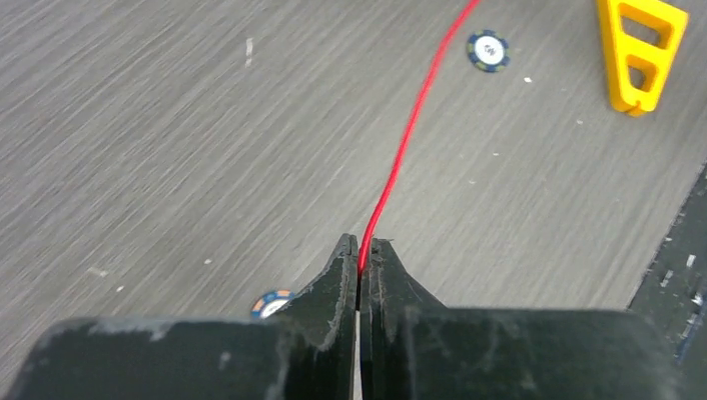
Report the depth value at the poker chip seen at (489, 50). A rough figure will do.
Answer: 15 inches
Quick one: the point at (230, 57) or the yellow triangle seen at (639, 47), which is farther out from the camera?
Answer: the yellow triangle seen at (639, 47)
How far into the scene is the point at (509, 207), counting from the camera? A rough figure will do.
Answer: 14 inches
